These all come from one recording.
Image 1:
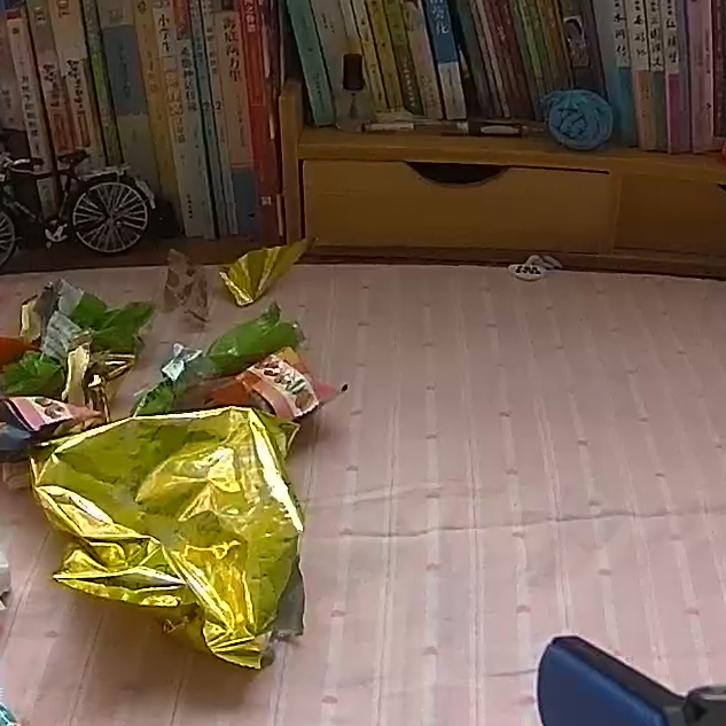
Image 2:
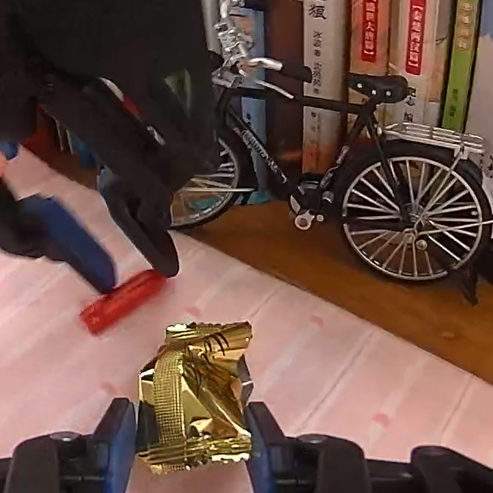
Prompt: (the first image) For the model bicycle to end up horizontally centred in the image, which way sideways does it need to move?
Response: right

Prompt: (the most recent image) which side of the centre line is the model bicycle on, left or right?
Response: right

